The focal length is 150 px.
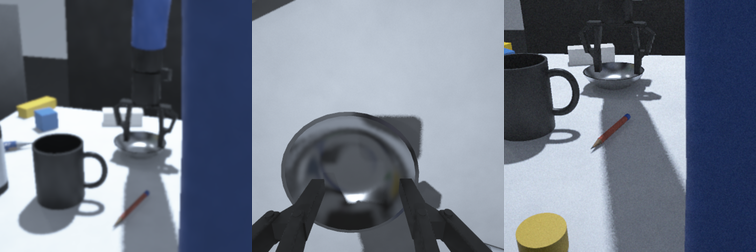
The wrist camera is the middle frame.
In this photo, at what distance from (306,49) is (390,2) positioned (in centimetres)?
7.2

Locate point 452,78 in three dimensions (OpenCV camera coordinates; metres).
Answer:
(0.061, -0.039, 0.131)

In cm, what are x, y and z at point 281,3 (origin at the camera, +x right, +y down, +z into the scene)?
(-7.0, -8.8, 10.8)

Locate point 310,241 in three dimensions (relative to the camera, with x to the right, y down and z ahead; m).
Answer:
(-0.075, 0.127, 0.168)

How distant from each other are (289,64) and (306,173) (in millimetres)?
91

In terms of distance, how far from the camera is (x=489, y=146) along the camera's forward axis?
150 mm

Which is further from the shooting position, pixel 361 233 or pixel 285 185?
pixel 361 233

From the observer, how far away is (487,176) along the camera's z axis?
15.9 cm

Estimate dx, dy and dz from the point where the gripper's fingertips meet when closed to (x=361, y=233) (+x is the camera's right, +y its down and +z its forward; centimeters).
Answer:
(-0.6, 7.0, 4.7)

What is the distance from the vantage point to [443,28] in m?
0.120

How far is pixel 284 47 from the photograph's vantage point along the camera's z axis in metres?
0.116

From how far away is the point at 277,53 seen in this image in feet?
0.383

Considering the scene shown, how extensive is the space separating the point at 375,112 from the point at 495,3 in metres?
0.119

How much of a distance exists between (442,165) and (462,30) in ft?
0.376

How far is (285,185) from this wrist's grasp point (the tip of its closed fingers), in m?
0.059

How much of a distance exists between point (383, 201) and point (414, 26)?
14.8 centimetres

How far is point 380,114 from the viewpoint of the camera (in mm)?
135

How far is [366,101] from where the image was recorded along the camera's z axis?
0.430 feet

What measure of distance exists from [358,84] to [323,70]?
0.030 m

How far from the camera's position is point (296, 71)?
121 millimetres

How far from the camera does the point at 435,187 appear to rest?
0.520 feet
